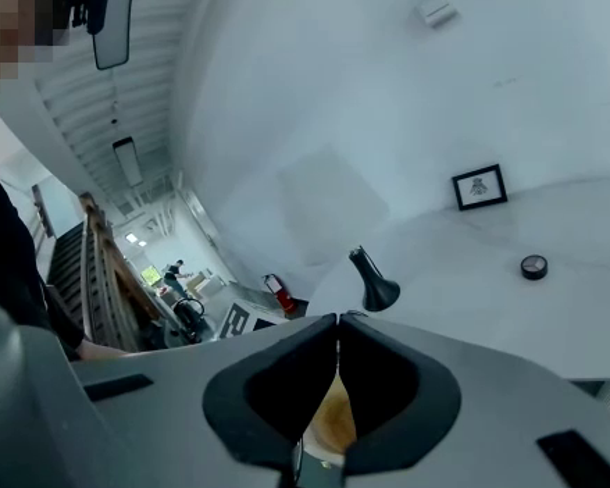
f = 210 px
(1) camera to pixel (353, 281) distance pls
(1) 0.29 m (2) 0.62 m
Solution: (2)
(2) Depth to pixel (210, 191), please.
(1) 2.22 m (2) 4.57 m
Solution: (1)
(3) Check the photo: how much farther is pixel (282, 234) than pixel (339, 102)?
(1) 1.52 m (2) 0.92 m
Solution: (2)
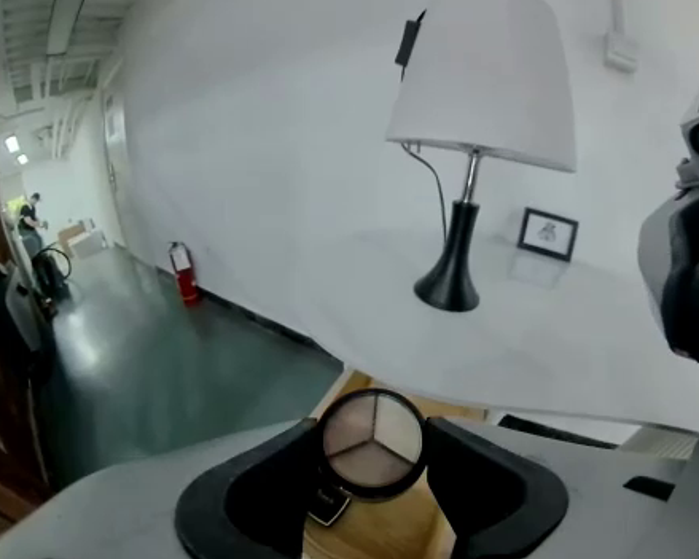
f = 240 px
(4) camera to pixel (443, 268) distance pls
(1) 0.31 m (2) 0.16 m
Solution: (1)
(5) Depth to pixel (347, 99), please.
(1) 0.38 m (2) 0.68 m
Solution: (2)
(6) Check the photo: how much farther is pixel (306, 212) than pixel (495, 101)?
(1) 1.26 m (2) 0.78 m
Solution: (2)
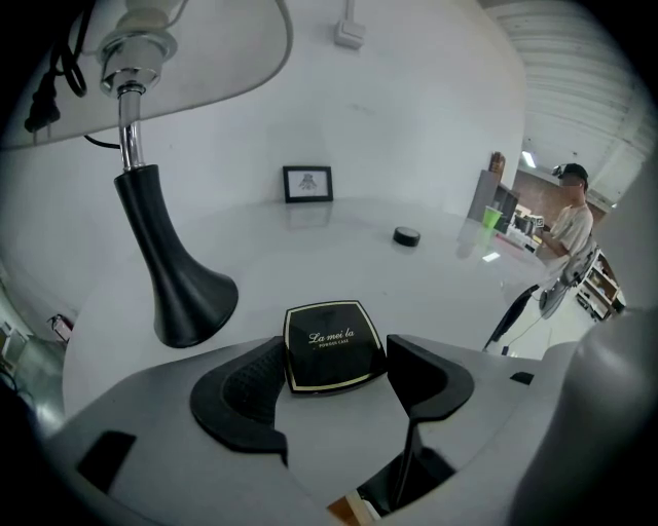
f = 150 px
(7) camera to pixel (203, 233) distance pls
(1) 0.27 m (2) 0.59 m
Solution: (1)
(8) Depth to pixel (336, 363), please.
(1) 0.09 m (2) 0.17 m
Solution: (1)
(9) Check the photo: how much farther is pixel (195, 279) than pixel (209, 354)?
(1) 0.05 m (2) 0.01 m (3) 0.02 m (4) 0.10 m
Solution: (1)
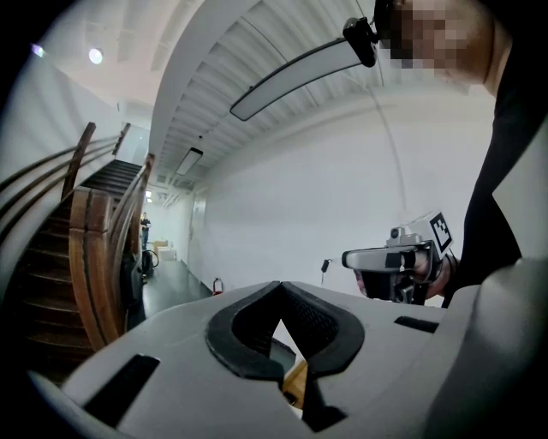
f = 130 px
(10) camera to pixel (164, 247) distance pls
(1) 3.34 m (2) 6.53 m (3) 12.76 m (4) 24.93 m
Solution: (1)
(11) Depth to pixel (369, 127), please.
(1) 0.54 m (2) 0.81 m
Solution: (2)
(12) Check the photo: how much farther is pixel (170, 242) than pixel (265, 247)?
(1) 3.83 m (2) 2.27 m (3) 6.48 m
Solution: (2)
